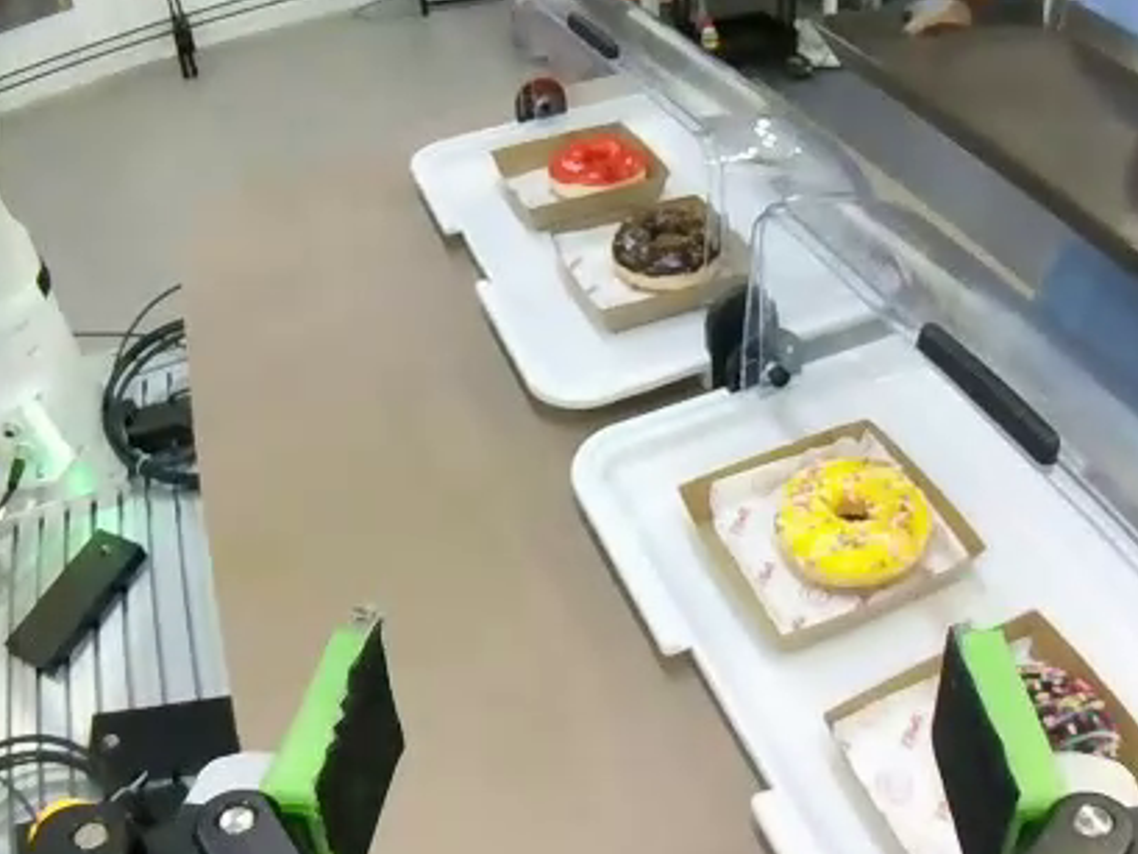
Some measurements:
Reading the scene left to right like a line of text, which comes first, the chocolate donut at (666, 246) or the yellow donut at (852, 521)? the chocolate donut
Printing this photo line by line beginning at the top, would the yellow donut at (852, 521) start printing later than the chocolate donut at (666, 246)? yes
